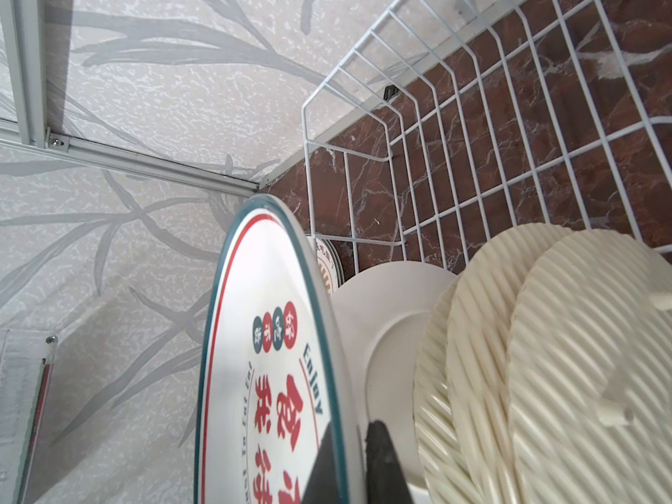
the plain white ceramic dish at <388, 344> depth from viewpoint: 10.1 inches
viewer distance to the spot at pixel <519, 300>: 6.2 inches
camera-to-spot at pixel <582, 411> distance: 5.5 inches
distance from camera to the spot at pixel <291, 480>: 5.2 inches
viewer distance to the spot at pixel <636, 289>: 6.6 inches
